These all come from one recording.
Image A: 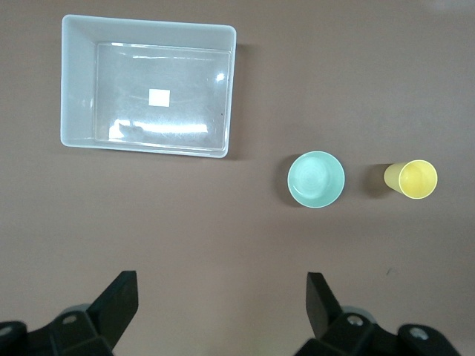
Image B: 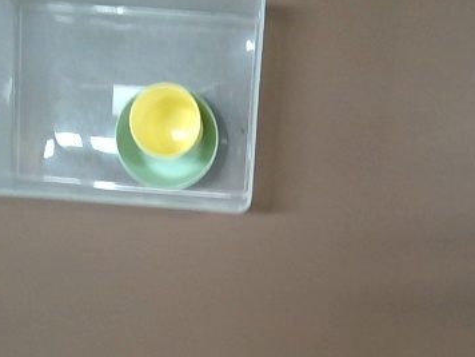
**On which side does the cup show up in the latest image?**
Left.

